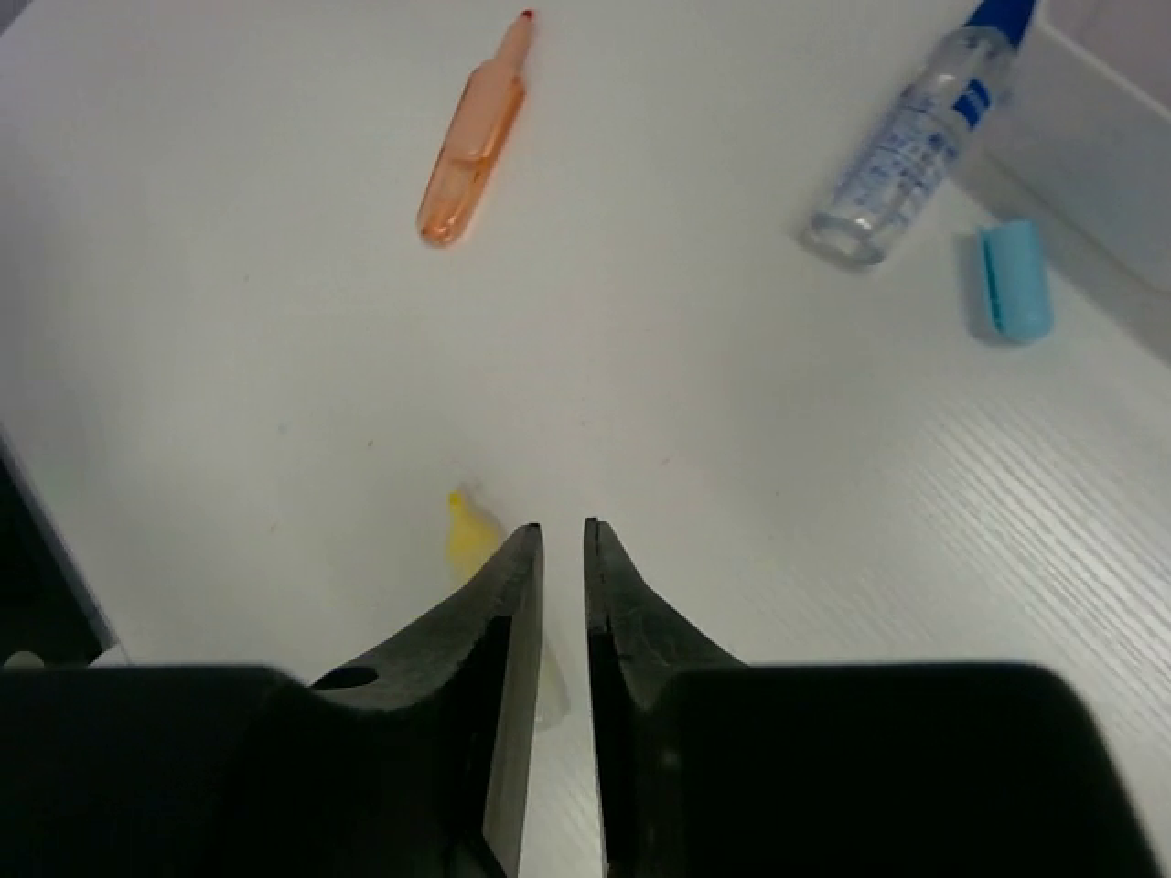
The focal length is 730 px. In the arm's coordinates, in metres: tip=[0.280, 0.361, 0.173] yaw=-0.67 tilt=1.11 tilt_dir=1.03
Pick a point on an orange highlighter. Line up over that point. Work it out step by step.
Orange highlighter: pixel (494, 92)
Going straight down, the gripper lands at: (671, 570)
Error right in the image ≈ -0.066 m
Error up in the image ≈ 0.211 m
Image right, in the arm's axes = (cos(yaw), sin(yaw)) = (cos(-0.67), sin(-0.67)) = (0.784, -0.621)
Image up, in the arm's axes = (-sin(yaw), cos(yaw)) = (0.621, 0.784)
Move = error right × image right + error up × image up = -0.066 × (0.784, -0.621) + 0.211 × (0.621, 0.784) = (0.079, 0.206) m
New position = tip + move = (0.280, 0.361) + (0.079, 0.206) = (0.359, 0.567) m
Length of the move = √(0.079² + 0.206²) = 0.221 m
Lined up before moving (within 0.02 m)? 0.221 ≥ 0.02, so no
